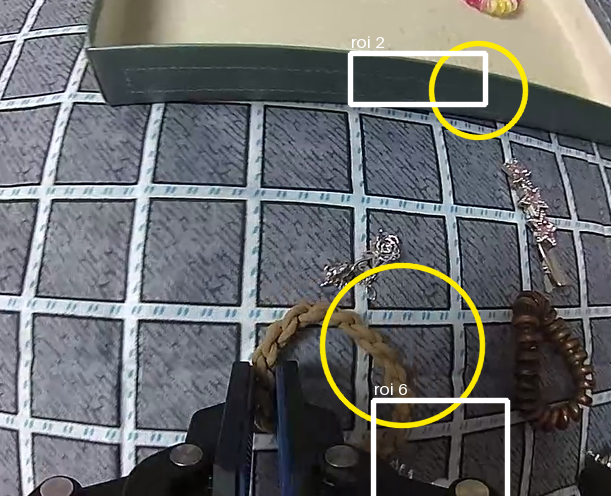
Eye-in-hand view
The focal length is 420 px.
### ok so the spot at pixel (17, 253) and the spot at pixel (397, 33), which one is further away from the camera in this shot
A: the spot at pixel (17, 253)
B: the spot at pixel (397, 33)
B

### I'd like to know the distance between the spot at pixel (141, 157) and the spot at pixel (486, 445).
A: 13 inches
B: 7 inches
B

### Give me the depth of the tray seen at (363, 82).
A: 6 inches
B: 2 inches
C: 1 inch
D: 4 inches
A

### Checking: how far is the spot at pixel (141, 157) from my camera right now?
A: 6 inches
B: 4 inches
A

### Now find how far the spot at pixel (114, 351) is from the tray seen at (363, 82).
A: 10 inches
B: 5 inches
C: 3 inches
B

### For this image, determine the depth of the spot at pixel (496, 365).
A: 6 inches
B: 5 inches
A

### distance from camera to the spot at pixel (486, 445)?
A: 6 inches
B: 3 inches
A

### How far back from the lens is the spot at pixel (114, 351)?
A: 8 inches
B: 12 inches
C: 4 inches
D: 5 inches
D

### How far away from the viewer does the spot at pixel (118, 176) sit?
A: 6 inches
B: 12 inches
A

